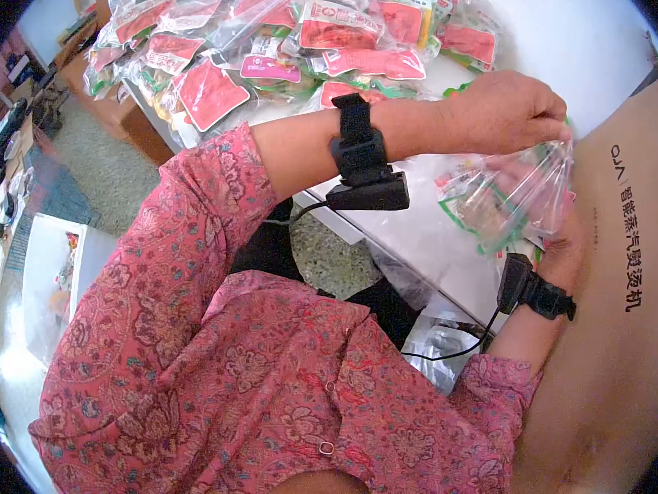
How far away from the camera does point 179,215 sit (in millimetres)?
149

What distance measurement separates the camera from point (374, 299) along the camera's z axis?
56.1cm

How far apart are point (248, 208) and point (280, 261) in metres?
0.378

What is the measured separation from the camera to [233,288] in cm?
39.9

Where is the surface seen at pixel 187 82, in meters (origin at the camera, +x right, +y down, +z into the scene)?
(-0.203, -0.234, 0.261)

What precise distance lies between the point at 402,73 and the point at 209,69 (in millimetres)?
270

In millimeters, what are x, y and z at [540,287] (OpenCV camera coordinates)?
(237, 45, 207)

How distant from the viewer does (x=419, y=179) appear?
0.282 metres

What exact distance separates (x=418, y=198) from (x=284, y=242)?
13.85 inches

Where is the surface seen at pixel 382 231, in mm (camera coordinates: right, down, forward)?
(63, -18, 294)

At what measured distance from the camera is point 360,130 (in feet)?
0.513

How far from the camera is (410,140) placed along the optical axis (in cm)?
15.3

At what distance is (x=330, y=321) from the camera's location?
0.968 feet

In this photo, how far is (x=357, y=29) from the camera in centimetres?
25.8

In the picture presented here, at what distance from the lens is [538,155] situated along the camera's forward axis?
0.512 feet

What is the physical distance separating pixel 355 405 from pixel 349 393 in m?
0.015
